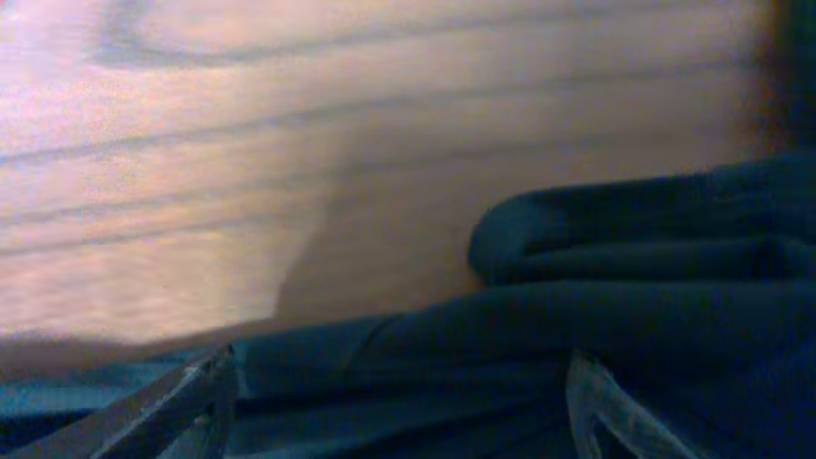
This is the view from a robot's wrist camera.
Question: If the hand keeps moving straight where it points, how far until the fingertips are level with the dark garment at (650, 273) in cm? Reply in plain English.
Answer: 1.4 centimeters forward.

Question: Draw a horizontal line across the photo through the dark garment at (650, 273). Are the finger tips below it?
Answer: Yes.

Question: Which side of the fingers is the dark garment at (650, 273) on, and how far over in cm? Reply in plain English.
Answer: 5.9 centimeters to the right to line up with the dark garment at (650, 273).

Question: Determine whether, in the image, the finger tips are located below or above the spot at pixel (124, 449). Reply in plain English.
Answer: The finger tips appear above the spot at pixel (124, 449) in the image.

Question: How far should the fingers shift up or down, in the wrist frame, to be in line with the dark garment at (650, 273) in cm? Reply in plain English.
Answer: Offset is 2.0 centimeters up.

